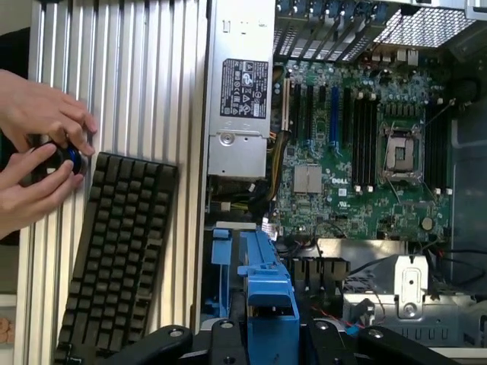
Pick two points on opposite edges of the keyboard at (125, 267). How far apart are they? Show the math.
Real span ≈ 12.0 cm
Edge pixels: (76, 257), (156, 274)
Span in the image = √((156 - 76)² + (274 - 257)²) = 82 px
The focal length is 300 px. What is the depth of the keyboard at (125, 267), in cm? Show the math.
Distance from the camera = focal length · real span / span in the image = 300 · 12.0 / 82 = 43.9 cm
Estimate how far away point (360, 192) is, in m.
0.48
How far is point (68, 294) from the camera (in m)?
0.44
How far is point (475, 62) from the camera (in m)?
0.45
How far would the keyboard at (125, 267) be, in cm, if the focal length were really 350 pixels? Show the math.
Distance from the camera = focal length · real span / span in the image = 350 · 12.0 / 82 = 51.2 cm
